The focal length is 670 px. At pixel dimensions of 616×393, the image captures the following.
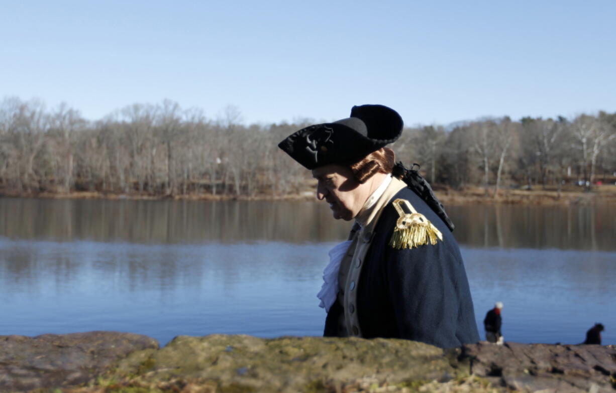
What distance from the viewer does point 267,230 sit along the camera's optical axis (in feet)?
149

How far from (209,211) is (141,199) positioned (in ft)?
65.1

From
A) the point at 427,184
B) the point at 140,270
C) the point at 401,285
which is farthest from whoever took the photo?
the point at 140,270

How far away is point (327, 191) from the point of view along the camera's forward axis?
285cm

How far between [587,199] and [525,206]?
810 cm

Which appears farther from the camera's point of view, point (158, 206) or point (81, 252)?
point (158, 206)

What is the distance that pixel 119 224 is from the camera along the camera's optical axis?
47844 millimetres

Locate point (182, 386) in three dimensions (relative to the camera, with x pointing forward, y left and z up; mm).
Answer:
(1323, 249, -378)

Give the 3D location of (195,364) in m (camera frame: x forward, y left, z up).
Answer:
(1.42, 0.24, -0.36)

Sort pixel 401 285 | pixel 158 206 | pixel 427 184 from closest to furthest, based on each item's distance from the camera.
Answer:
pixel 401 285 → pixel 427 184 → pixel 158 206

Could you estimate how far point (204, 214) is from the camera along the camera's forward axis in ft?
195

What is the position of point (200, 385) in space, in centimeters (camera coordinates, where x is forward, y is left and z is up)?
(132, 21, -38)

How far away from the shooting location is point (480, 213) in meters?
61.8

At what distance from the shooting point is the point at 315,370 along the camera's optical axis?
1.39 meters

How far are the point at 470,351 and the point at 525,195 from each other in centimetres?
7872

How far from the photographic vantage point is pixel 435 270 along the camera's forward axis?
8.06ft

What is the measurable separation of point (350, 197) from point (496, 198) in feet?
247

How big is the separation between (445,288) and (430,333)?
0.18 meters

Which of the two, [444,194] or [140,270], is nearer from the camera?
[140,270]

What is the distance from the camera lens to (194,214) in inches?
2336

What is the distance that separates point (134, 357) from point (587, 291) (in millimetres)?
25033

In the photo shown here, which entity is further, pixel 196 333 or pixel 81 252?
pixel 81 252

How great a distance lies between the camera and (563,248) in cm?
3747
